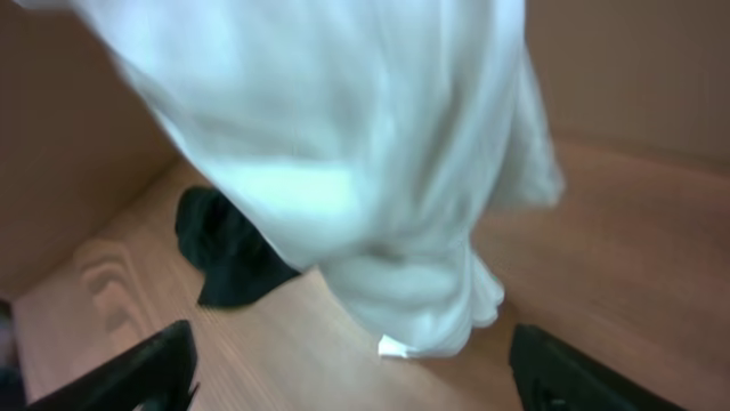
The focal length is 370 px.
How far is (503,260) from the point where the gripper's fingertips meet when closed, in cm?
39.9

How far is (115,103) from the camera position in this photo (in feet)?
2.576

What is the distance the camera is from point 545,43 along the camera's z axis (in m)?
0.445

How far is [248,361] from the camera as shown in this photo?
487mm

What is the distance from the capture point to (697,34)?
344 millimetres

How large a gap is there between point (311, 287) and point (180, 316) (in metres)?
0.228

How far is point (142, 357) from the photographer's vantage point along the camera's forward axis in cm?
7.1

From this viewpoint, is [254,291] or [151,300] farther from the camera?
[151,300]

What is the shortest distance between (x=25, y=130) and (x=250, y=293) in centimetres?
55.9

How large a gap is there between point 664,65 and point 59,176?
3.321 ft

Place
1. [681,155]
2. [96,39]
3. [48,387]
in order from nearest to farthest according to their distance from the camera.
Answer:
[681,155]
[48,387]
[96,39]

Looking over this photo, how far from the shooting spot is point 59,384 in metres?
0.582

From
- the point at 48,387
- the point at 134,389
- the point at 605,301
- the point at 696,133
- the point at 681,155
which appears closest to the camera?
the point at 134,389

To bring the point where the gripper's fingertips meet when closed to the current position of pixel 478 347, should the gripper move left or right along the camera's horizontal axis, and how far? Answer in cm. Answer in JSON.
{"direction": "right", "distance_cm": 12.7}

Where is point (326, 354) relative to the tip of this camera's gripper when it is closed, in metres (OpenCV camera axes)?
(-0.042, 0.149, 0.360)

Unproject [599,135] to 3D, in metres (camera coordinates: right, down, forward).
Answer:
(0.326, -0.095, 0.502)

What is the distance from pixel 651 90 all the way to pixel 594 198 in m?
0.134

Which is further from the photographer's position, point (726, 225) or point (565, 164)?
point (565, 164)

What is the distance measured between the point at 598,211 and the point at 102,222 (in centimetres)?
97.2

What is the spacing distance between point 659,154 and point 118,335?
2.757 ft

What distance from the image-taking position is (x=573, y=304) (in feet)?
1.288

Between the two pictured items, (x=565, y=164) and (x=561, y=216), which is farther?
(x=565, y=164)

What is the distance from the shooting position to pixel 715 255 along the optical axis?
37.4 centimetres

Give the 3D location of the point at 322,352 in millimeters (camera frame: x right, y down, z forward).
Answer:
(-48, 183, 458)

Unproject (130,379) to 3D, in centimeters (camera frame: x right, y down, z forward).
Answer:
(-4.2, 3.2, 6.7)

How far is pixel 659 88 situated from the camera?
1.321 feet

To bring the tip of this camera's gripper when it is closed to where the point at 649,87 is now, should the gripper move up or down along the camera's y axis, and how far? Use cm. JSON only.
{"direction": "up", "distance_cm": 16.6}
